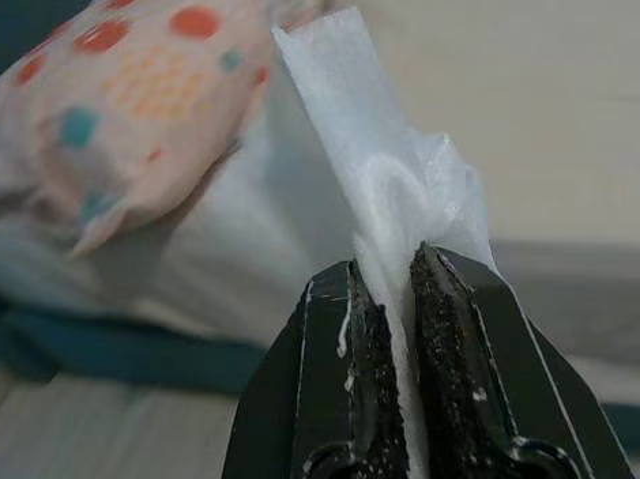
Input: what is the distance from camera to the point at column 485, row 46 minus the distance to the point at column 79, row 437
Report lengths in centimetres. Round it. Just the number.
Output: -17
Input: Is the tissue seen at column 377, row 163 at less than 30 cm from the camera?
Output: Yes.
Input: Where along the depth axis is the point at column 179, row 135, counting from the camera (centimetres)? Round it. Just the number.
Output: 63
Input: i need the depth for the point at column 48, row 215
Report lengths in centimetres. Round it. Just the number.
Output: 69
